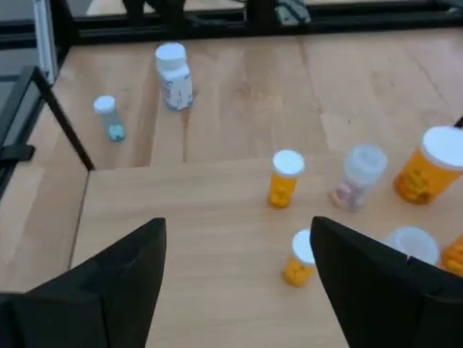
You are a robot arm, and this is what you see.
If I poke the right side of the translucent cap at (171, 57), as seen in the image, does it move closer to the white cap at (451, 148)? no
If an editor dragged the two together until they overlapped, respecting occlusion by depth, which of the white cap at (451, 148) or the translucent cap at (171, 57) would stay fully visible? the white cap
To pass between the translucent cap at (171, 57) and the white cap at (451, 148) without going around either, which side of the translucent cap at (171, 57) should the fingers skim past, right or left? right
